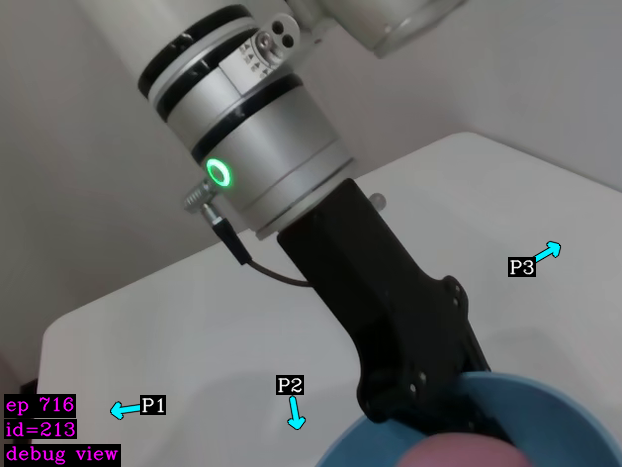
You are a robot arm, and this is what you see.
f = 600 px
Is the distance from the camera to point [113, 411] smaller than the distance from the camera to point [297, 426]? No.
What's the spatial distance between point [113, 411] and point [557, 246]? 42.8 cm.
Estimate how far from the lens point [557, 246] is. 53.8 cm.
